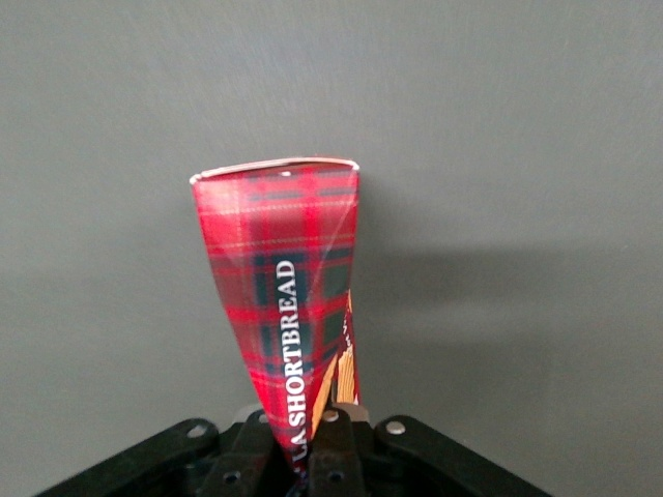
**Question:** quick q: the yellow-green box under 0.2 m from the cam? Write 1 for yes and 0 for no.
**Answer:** Not in the image

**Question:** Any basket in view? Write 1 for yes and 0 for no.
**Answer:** 0

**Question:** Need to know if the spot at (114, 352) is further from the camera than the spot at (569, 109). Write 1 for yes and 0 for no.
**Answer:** 1

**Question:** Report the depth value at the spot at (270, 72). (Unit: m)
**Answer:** 0.212 m

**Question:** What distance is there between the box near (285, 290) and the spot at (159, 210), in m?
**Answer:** 0.162 m

